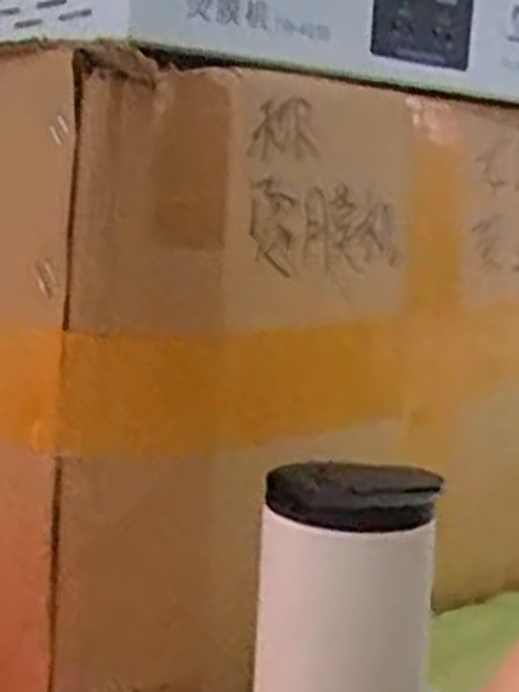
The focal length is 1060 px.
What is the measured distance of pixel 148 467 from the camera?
1.741 feet

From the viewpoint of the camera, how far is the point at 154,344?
1.702 ft

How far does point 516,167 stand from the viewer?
0.711m

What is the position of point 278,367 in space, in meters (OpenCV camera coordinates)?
(0.010, 0.011, 0.565)

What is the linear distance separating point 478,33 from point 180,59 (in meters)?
0.245

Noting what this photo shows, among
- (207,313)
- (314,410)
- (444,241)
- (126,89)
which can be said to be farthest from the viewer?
(444,241)

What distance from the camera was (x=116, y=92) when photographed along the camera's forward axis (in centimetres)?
47.6

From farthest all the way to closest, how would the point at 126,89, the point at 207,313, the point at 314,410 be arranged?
the point at 314,410 > the point at 207,313 > the point at 126,89

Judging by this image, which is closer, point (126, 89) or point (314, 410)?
point (126, 89)

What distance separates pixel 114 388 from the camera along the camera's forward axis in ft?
1.677

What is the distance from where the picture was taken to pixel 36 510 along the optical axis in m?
0.510

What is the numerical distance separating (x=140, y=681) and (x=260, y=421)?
0.468 ft

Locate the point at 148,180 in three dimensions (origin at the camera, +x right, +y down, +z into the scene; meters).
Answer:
(-0.052, -0.078, 0.492)

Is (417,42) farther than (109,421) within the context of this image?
Yes

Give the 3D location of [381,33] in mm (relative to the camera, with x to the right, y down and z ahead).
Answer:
(67, -173, 587)

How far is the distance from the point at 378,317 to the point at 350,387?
0.139ft

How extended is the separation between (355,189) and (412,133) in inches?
2.61

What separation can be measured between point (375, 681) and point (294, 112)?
10.80 inches

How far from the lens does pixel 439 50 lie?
2.036 ft

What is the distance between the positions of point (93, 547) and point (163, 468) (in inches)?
2.04

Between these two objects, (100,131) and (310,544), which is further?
(100,131)

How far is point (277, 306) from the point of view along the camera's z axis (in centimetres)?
54.5

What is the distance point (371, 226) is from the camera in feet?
1.941
